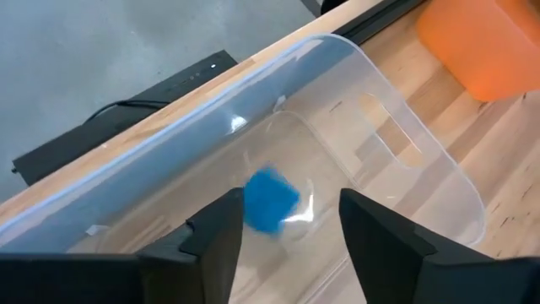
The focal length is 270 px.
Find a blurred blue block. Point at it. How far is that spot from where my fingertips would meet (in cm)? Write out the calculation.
Where the fingertips would meet: at (297, 202), depth ≈ 11.0 cm
Blurred blue block: at (270, 198), depth ≈ 15.4 cm
Ahead = object depth - fingertip depth = 15.4 - 11.0 = 4.4 cm
Right of the fingertips ≈ -1.1 cm
Down from the fingertips ≈ 0.6 cm
Total distance = √(ahead² + right² + down²) = √(4.4² + (-1.1)² + 0.6²) = 4.6 cm
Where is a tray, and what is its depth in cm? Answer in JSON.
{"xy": [396, 169], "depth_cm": 22.9}
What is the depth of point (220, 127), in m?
0.181
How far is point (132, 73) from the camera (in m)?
1.090
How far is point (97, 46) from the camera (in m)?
1.090
